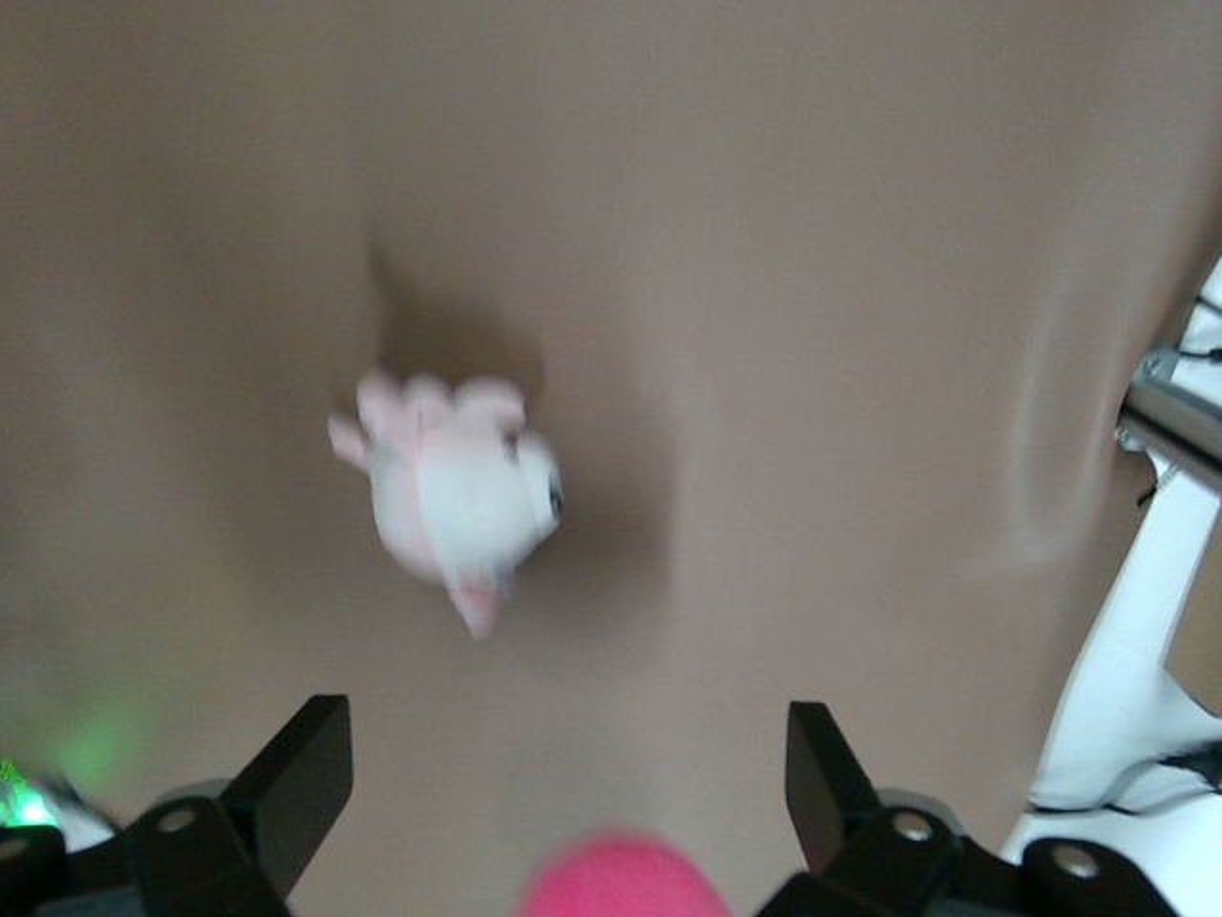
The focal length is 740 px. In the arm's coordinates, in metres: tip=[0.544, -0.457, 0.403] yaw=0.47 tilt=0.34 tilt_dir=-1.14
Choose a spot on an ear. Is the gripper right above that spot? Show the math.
Ear: at (489, 400)
Spot straight below the gripper: (606, 320)
Gap right in the picture ≈ -0.082 m
Gap up in the picture ≈ -0.044 m
Picture right, in the arm's axes = (cos(yaw), sin(yaw)) = (cos(0.47), sin(0.47)) = (0.892, 0.453)
Picture up, in the arm's axes = (-sin(yaw), cos(yaw)) = (-0.453, 0.892)
Move = gap right × picture right + gap up × picture up = -0.082 × (0.892, 0.453) + (-0.044) × (-0.453, 0.892) = (-0.053, -0.076) m
Goal = tip + move = (0.544, -0.457) + (-0.053, -0.076) = (0.491, -0.533) m
Length of the move = √((-0.053)² + (-0.076)²) = 0.093 m
Lined up (within 0.02 m)? 0.093 ≥ 0.02, so no
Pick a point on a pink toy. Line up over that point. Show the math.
Pink toy: at (464, 486)
Spot straight below the gripper: (606, 320)
Gap right in the picture ≈ -0.084 m
Gap up in the picture ≈ -0.065 m
Picture right, in the arm's axes = (cos(yaw), sin(yaw)) = (cos(0.47), sin(0.47)) = (0.892, 0.453)
Picture up, in the arm's axes = (-sin(yaw), cos(yaw)) = (-0.453, 0.892)
Move = gap right × picture right + gap up × picture up = -0.084 × (0.892, 0.453) + (-0.065) × (-0.453, 0.892) = (-0.045, -0.096) m
Goal = tip + move = (0.544, -0.457) + (-0.045, -0.096) = (0.499, -0.553) m
Length of the move = √((-0.045)² + (-0.096)²) = 0.106 m
Already lined up (within 0.02 m)? 0.106 ≥ 0.02, so no
